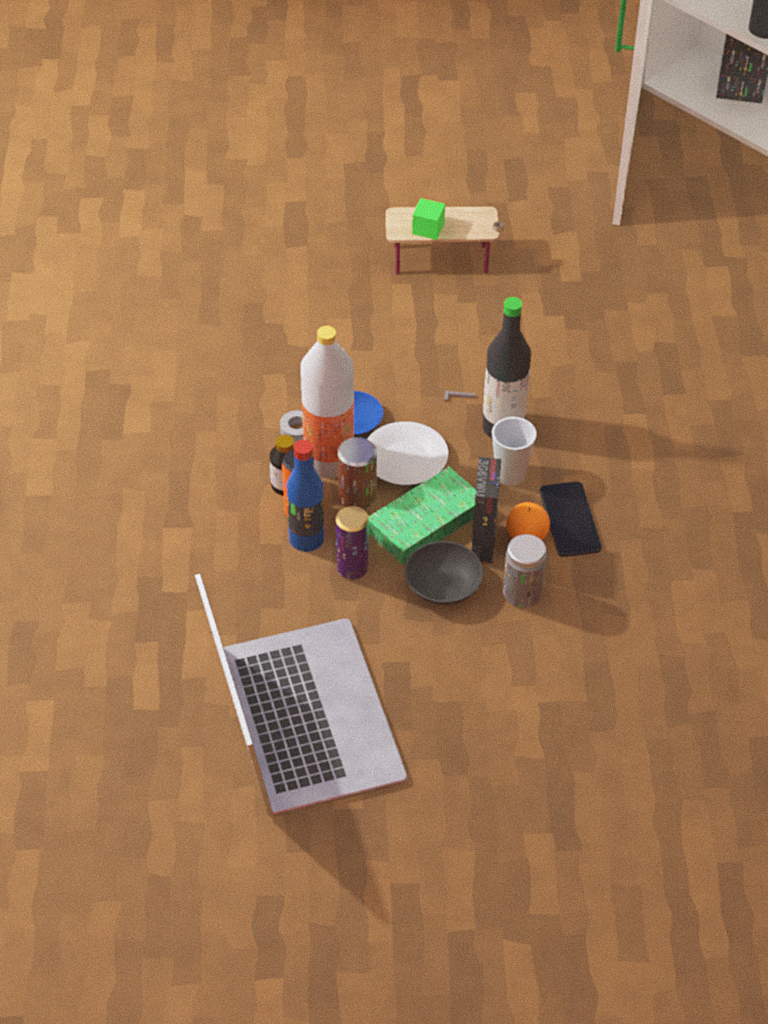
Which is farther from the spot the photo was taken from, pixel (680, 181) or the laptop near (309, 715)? pixel (680, 181)
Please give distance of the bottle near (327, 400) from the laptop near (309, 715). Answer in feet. 2
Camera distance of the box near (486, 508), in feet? 11
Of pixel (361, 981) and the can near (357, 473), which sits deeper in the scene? can near (357, 473)
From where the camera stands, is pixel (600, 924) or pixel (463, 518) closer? pixel (600, 924)
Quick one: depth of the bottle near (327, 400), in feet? 11
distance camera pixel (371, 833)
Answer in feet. 10
